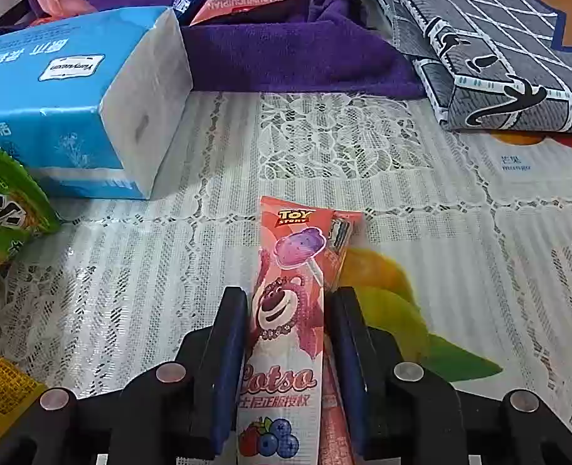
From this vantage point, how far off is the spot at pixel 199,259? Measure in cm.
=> 14.2 cm
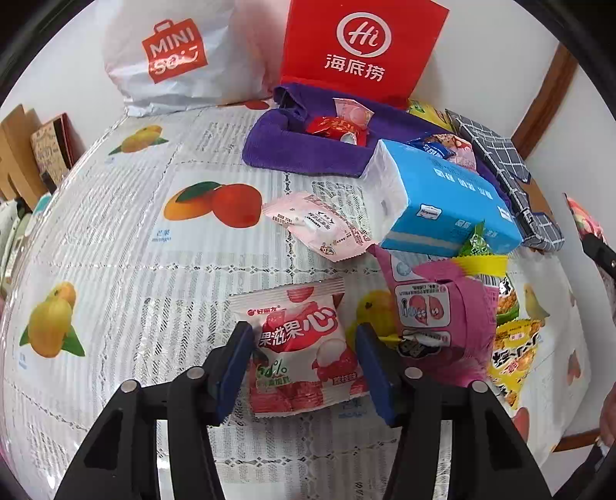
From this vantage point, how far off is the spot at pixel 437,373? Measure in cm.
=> 10.5 cm
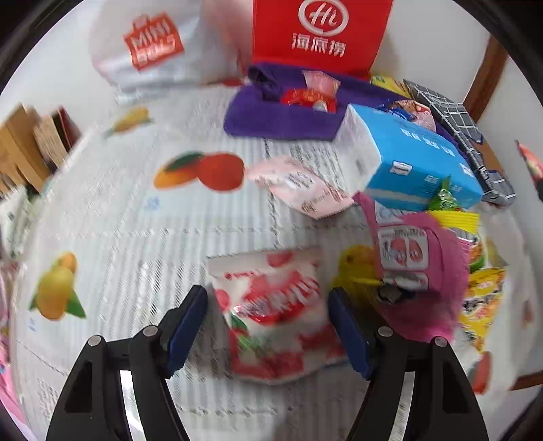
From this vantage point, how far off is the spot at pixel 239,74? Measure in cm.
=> 30.2 cm
